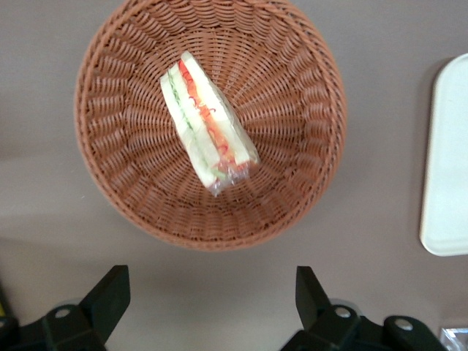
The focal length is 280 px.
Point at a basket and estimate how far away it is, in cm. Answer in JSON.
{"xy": [118, 183], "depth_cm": 34.2}
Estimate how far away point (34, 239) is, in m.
0.417
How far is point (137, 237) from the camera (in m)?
0.413
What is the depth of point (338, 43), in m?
0.325
